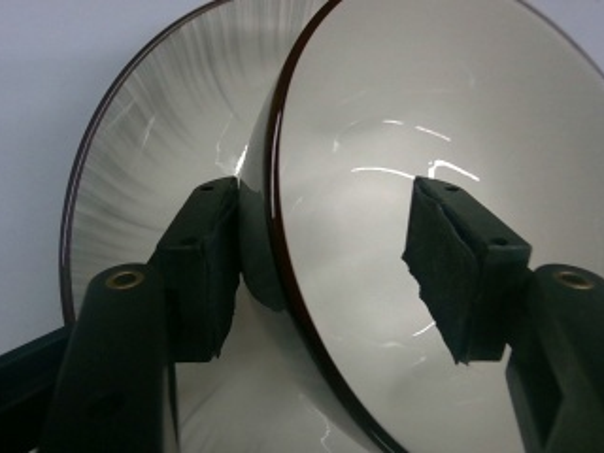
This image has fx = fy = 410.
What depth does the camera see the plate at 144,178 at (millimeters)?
116mm

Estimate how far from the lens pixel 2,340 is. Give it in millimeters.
107mm

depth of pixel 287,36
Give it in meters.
0.143m

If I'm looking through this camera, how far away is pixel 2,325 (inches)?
4.2in

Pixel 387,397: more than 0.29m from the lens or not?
no

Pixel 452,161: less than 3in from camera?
no

